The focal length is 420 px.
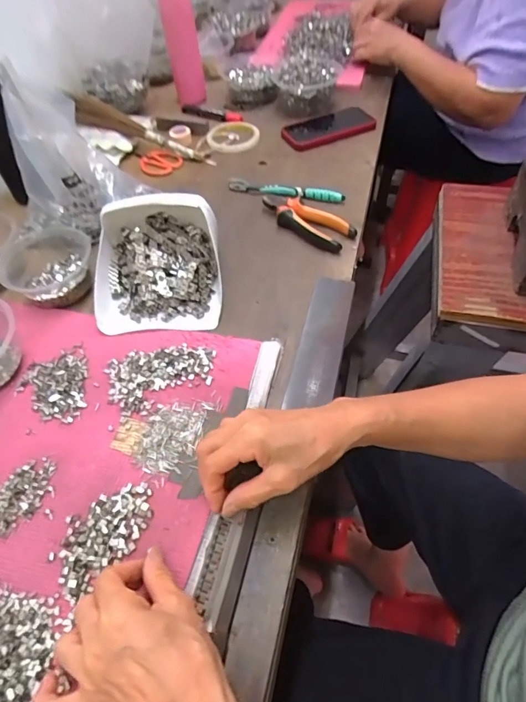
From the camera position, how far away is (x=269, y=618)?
33.3 cm

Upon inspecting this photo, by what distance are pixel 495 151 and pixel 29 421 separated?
1.116 m

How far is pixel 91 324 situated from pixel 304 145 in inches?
19.88

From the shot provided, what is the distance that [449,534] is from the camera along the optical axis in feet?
1.690

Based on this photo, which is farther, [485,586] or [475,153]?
[475,153]

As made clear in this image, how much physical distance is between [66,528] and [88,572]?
1.78 inches

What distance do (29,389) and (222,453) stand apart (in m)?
0.259

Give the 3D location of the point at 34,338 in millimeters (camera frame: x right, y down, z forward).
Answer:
(-270, -15, 501)

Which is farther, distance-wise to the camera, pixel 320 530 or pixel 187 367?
pixel 320 530

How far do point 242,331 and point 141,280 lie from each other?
139mm

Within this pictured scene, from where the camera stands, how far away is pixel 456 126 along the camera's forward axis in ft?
3.104

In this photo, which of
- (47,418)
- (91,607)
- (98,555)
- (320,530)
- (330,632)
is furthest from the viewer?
(320,530)

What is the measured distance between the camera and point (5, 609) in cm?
33.4

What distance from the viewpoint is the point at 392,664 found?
1.595 feet

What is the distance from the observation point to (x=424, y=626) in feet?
2.195

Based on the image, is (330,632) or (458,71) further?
(458,71)

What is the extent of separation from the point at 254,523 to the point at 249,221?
1.406 feet

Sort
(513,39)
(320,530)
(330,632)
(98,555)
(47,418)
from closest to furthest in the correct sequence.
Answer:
(98,555), (47,418), (330,632), (513,39), (320,530)

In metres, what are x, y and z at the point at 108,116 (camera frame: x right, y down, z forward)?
(-0.279, -0.422, 0.764)

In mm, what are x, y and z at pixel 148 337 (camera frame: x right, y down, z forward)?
(-135, -16, 500)

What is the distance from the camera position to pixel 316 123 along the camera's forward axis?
0.829 meters

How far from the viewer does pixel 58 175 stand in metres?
0.543

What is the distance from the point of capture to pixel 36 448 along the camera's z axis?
16.53 inches
